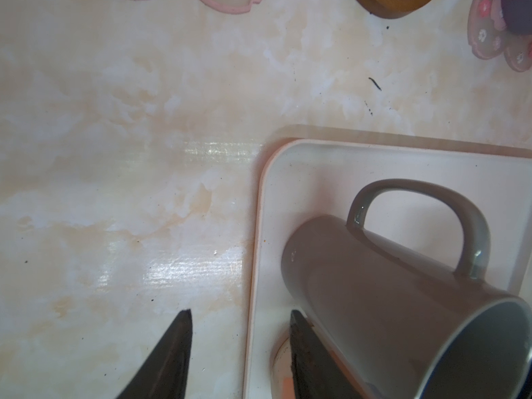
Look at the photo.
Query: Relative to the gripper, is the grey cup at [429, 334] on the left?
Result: no
